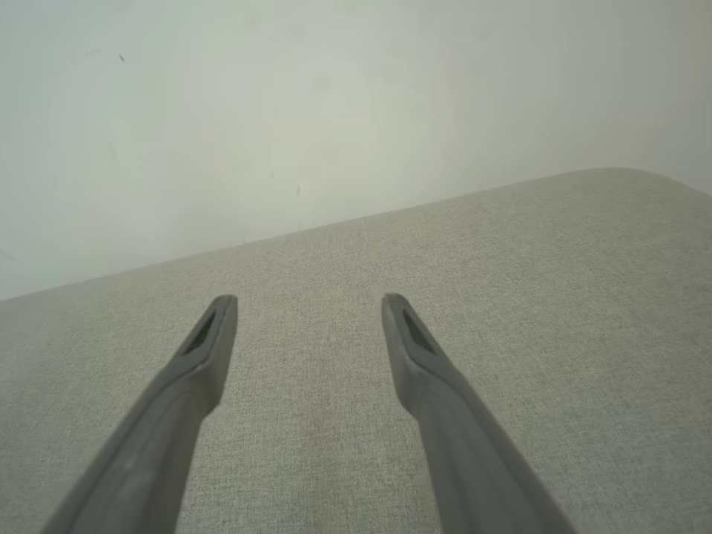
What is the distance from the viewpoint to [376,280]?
30.4 centimetres

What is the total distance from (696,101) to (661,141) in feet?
0.206

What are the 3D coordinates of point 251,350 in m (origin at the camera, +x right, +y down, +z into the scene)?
(-0.077, 0.061, 0.259)

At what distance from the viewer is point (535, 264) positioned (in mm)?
291

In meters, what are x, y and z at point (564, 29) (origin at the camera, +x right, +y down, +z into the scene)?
(0.259, -0.297, 0.466)

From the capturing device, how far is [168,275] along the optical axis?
390 millimetres

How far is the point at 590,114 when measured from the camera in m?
0.524

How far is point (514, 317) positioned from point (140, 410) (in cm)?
23.3

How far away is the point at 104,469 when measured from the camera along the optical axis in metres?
0.054

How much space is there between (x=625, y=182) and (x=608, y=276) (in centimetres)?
18.6

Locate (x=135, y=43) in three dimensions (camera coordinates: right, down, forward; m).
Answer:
(-0.282, -0.288, 0.431)

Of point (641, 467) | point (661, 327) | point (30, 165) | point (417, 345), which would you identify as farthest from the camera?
point (30, 165)

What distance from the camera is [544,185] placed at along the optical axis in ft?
1.379

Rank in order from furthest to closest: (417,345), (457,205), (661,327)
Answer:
1. (457,205)
2. (661,327)
3. (417,345)

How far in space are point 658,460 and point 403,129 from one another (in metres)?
0.451

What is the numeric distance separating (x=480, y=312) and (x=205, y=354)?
8.38 inches

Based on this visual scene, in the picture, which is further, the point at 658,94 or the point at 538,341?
the point at 658,94

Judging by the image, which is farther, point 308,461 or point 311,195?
point 311,195

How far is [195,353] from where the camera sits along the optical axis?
0.080m

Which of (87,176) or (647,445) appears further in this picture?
(87,176)

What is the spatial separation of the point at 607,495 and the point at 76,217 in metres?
0.708

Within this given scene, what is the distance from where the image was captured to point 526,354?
0.735ft

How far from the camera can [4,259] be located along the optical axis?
1.900 feet
